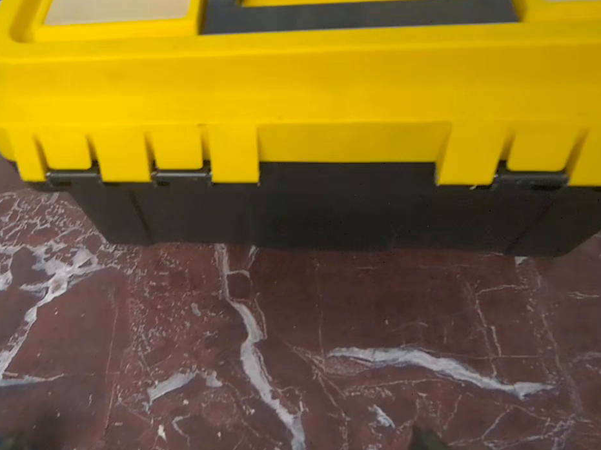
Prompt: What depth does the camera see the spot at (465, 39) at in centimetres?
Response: 17.4 centimeters

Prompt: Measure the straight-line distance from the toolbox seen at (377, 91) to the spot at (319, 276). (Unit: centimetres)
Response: 16.7 centimeters

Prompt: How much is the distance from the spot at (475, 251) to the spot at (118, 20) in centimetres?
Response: 27.7 centimeters

